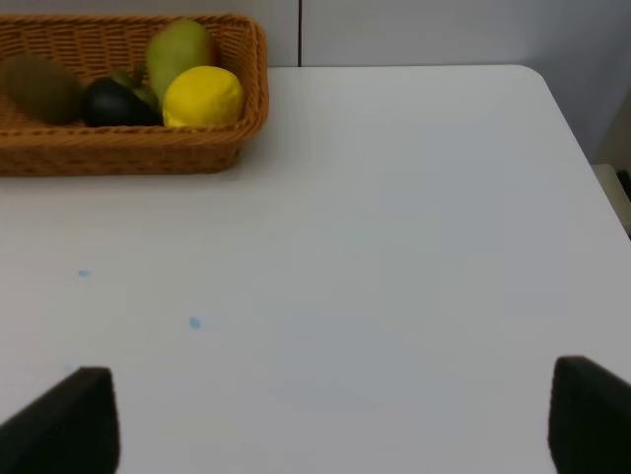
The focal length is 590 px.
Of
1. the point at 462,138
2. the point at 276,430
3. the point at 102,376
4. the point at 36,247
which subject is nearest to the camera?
the point at 102,376

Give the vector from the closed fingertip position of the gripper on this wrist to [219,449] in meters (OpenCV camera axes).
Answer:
(-0.064, 0.098, 0.252)

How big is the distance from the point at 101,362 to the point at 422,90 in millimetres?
433

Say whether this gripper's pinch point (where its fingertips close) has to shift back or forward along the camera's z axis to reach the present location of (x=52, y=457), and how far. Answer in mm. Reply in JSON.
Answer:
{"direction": "back", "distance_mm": 26}

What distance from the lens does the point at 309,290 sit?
1.499 feet

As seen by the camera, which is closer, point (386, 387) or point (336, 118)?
point (386, 387)

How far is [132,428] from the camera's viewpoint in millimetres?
380

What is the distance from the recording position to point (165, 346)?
42.1cm

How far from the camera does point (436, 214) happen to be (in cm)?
51.8

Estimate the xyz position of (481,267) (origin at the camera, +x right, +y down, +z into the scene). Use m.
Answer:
(0.134, 0.021, 0.479)

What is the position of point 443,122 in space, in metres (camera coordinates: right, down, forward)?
(0.131, -0.121, 0.610)

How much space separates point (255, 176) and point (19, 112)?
23.8cm

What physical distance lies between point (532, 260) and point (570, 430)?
39.8 cm

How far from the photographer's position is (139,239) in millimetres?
489

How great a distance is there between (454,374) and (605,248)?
18.9 cm

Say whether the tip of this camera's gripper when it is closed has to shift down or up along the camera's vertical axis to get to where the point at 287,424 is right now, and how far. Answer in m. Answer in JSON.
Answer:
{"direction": "down", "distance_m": 0.087}

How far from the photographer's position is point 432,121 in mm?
611

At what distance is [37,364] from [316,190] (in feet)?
0.864

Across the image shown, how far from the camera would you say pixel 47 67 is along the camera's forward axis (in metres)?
0.544

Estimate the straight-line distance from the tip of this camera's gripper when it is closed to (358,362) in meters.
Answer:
0.301

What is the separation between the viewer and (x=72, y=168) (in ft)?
1.709

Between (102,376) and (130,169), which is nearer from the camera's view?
(102,376)

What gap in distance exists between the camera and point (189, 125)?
506 millimetres

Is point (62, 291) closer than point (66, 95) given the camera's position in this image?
Yes

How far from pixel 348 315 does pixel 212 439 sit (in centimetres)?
13.2

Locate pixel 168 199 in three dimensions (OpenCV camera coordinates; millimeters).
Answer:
(-129, -36, 521)

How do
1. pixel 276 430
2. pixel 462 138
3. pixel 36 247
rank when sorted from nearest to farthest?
pixel 276 430
pixel 36 247
pixel 462 138
